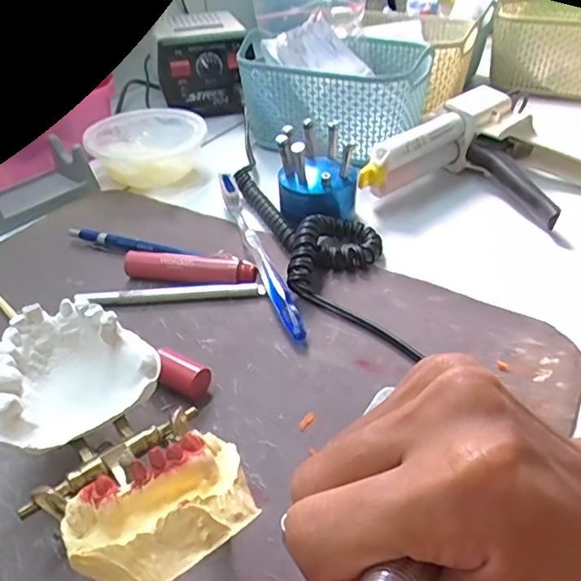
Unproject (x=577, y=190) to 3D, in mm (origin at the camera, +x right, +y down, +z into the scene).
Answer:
(231, -81, 443)

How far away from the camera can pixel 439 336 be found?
321 millimetres

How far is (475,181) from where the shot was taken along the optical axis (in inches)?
18.06

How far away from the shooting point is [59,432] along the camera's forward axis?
0.23 metres

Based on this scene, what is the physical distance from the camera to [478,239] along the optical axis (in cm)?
52.2

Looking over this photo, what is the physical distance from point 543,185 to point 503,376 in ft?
0.79

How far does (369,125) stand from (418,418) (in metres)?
0.36

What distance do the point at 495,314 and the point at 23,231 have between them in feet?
1.13

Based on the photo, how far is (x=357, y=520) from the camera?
12.8 cm

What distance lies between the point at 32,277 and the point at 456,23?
1.615ft

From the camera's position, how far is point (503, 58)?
61.7cm

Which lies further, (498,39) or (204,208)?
(498,39)

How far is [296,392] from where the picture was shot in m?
0.29

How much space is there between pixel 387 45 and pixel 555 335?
0.34 meters

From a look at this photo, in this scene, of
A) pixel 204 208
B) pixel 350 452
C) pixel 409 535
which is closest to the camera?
pixel 409 535

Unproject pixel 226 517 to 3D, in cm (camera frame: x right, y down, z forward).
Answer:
(-1.9, 6.7, 16.2)

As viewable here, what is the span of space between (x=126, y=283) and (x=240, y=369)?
11.3 cm

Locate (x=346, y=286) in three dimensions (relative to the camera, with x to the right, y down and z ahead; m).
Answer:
(0.036, -0.003, 0.360)

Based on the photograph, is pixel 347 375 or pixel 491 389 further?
pixel 347 375

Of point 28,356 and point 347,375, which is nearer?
point 28,356

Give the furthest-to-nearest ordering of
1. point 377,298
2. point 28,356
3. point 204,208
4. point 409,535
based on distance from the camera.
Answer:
point 204,208, point 377,298, point 28,356, point 409,535

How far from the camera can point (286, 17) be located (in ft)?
1.77

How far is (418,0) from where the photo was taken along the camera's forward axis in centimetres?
64.0
